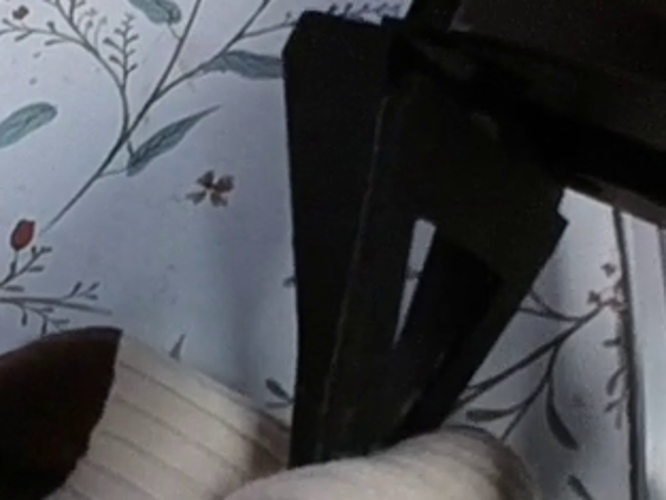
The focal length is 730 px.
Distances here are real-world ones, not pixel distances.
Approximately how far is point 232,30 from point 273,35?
12 millimetres

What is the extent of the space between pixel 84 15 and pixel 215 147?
0.222 ft

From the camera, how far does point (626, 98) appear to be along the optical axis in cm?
7.4

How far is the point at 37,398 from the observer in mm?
102

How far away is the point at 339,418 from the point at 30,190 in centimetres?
10.0

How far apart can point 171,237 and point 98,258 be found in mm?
17

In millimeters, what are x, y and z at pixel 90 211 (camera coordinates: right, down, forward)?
(-55, -9, 158)

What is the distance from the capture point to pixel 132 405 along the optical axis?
11.0cm

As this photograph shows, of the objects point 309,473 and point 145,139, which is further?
point 145,139

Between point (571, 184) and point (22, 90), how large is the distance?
0.14 meters

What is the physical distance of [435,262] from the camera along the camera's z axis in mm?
132

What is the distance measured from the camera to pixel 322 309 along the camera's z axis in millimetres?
98

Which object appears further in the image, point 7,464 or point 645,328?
point 645,328

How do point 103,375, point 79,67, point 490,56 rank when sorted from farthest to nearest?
point 79,67
point 103,375
point 490,56

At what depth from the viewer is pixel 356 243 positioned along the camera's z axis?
9.3cm

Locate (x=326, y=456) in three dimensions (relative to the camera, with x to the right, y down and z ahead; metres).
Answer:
(-0.001, 0.030, 0.102)

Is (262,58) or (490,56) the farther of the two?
(262,58)

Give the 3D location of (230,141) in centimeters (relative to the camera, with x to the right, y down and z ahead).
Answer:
(-2.5, -2.7, 17.6)

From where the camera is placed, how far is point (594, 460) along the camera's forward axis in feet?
0.46

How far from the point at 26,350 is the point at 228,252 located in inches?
2.34

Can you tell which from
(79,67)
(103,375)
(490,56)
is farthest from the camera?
(79,67)

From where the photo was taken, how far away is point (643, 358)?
15.7cm

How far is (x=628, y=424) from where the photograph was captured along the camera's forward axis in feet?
0.48
